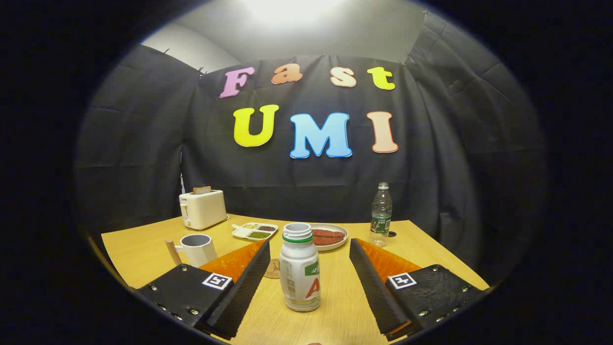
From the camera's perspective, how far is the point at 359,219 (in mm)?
790

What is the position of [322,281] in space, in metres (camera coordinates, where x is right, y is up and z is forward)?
(0.032, -0.263, 0.267)

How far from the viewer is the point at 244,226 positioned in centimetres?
58.3

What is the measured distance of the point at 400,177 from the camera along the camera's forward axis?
0.762 meters

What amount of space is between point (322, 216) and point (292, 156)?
0.388 metres

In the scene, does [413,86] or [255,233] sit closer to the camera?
[255,233]

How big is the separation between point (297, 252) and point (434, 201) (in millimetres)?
881

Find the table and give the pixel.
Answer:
(140, 252)

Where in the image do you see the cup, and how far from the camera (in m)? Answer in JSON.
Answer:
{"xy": [197, 248], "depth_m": 0.237}

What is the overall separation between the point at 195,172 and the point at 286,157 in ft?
2.131

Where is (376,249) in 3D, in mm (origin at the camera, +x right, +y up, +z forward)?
(59, -75, 114)

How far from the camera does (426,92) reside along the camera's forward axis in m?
0.697

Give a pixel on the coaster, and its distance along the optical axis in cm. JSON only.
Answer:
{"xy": [273, 268], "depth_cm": 31.7}

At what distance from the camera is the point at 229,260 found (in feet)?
0.309

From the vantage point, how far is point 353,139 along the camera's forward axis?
2.625ft

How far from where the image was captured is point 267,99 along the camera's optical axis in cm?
86.1

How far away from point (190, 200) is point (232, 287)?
1.964ft

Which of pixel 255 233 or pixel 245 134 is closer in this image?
pixel 255 233

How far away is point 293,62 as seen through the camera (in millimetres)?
849

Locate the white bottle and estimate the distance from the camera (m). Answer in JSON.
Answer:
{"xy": [300, 274], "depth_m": 0.162}
